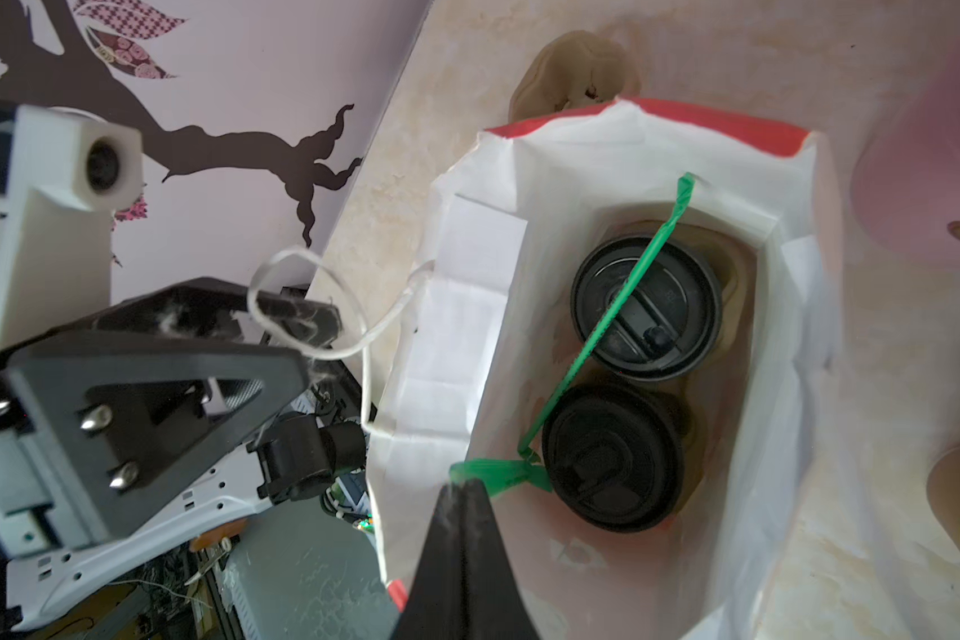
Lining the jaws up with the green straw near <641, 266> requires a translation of 3.9 in to the right and 0.2 in up.
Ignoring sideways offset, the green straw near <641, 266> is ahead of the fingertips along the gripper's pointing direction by 4.8 in.
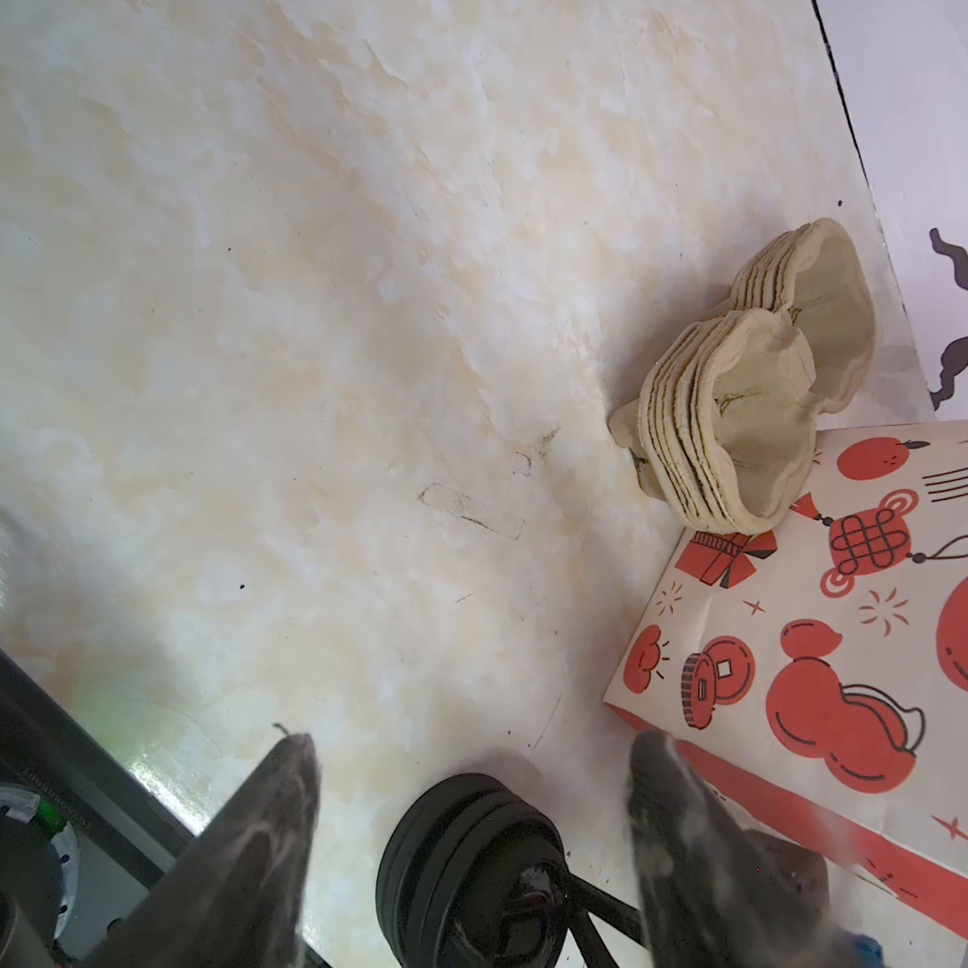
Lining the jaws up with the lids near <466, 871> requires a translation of 0.1 in to the right and 7.0 in down.
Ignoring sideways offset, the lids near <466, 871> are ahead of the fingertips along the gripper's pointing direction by 3.2 in.
